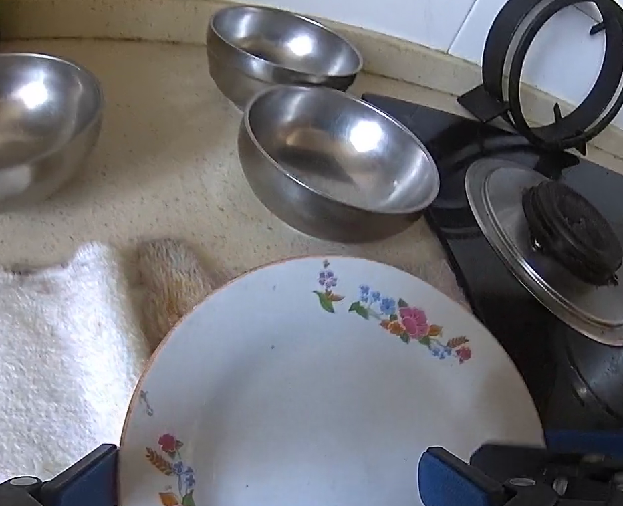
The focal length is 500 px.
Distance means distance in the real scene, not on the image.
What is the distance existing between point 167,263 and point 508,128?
1.348 feet

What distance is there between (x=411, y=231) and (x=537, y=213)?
11.5 centimetres

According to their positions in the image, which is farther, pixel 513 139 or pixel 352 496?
pixel 513 139

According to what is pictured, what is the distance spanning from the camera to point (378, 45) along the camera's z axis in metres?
0.442

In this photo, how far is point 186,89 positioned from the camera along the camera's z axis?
34.1 cm

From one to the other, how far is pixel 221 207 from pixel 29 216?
10.3 cm

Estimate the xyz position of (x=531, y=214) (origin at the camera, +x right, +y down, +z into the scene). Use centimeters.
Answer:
(16.6, -3.3, 35.2)

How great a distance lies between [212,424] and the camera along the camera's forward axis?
133 millimetres

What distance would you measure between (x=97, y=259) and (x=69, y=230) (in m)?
0.051

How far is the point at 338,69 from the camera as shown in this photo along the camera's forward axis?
0.341m

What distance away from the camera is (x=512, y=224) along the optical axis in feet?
1.137

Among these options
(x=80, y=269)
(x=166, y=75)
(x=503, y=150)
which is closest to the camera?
(x=80, y=269)

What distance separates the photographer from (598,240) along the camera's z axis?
1.167ft

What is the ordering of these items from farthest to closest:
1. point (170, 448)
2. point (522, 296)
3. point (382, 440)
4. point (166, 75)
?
point (166, 75), point (522, 296), point (382, 440), point (170, 448)

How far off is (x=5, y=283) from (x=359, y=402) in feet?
0.515

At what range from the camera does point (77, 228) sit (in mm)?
227

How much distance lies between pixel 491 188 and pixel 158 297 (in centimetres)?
27.3

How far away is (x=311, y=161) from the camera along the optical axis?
0.278 meters

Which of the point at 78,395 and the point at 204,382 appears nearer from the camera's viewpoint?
the point at 204,382

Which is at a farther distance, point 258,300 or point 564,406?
point 564,406

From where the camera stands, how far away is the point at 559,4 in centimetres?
37.7

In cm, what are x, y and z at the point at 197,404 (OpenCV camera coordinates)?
(-3.2, 4.3, 13.4)

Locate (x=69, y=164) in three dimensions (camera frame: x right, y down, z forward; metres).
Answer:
(-0.109, -0.044, 0.207)
